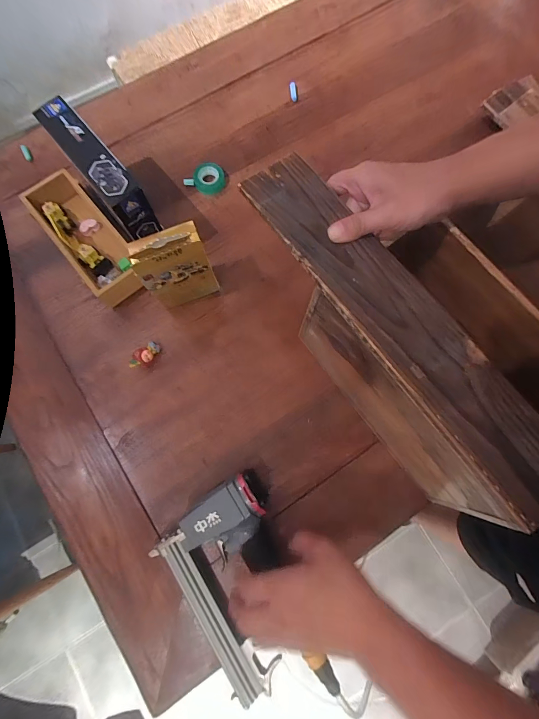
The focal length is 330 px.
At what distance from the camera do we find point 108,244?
55.3cm

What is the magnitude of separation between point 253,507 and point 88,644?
3.805 ft

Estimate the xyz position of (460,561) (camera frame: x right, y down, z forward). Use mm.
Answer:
(667, 703, 1155)

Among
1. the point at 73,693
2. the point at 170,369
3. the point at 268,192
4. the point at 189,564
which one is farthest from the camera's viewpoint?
the point at 73,693

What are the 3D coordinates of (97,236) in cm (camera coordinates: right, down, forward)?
(-28.8, -20.7, 55.5)

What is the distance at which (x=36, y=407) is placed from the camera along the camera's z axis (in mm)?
492

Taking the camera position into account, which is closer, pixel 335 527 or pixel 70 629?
pixel 335 527

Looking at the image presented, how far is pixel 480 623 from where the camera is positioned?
1.073 meters

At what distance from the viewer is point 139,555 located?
45.1 centimetres

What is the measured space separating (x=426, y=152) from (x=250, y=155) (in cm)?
32.5

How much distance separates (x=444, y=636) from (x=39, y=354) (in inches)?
54.46

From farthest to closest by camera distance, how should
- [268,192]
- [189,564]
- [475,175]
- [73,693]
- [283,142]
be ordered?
[73,693] > [283,142] > [189,564] > [268,192] > [475,175]

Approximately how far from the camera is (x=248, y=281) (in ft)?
1.784

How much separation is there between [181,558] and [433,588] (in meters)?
1.100

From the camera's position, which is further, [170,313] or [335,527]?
[170,313]

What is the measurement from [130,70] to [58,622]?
5.775ft

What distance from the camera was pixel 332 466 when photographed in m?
0.477

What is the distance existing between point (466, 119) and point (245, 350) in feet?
1.994

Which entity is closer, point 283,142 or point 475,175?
point 475,175

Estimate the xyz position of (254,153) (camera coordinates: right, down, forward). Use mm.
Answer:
(-27, -372, 599)

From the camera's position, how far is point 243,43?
641 mm

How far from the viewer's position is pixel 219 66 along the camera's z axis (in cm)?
63.4

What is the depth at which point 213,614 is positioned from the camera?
41.6 cm
